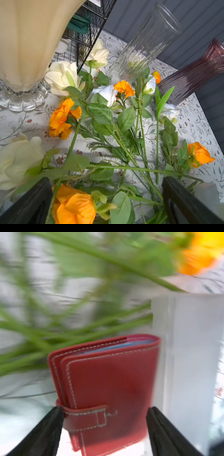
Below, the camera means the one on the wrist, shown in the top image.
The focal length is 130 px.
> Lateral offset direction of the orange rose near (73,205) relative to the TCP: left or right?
Left!
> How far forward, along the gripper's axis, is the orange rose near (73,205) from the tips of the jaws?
About 27 mm, forward only.
